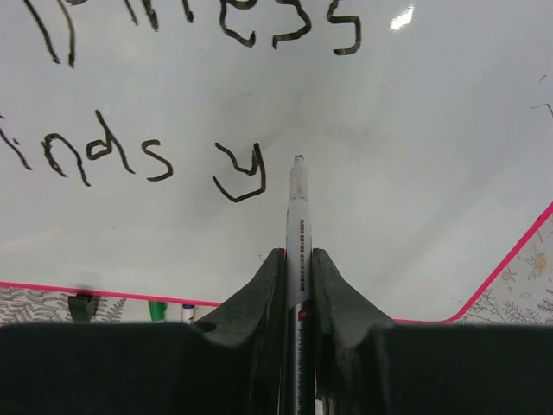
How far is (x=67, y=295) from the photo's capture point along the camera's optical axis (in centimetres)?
33.5

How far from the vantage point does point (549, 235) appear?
0.376m

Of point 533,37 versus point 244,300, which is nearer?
point 244,300

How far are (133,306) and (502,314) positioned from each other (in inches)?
14.18

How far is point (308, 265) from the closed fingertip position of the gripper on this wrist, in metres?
0.023

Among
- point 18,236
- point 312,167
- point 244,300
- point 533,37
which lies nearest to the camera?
point 244,300

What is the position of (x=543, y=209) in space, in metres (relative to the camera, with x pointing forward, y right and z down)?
(0.227, 0.171, 0.001)

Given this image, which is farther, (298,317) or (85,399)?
(298,317)

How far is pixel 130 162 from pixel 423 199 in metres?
0.178

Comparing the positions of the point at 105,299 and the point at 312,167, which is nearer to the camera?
the point at 312,167

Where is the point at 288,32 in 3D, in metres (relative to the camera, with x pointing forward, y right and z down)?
(0.167, 0.005, -0.078)

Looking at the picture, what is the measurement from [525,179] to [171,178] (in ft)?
0.696

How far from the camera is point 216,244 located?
0.886ft

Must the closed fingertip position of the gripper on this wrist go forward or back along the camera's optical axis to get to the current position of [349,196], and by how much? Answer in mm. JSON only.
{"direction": "forward", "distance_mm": 81}

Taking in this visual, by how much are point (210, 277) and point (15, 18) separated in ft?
0.650

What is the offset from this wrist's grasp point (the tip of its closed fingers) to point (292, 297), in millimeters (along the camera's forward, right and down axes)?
(-36, -4, 7)

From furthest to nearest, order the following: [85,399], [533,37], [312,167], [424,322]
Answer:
[424,322], [312,167], [533,37], [85,399]

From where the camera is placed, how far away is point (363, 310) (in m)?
0.084

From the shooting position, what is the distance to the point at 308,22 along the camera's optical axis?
0.538ft

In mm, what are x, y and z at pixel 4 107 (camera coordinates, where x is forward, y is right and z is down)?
(204, -142, -52)

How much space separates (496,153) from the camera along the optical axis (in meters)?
0.202

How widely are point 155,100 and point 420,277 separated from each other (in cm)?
22.0

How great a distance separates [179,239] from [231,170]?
7.6 cm

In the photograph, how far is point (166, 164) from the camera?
0.223m

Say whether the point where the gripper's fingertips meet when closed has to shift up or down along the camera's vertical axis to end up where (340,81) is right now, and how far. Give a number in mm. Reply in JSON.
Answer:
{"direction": "up", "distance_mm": 81}

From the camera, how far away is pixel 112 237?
270 mm

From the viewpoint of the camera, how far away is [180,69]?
0.600 ft
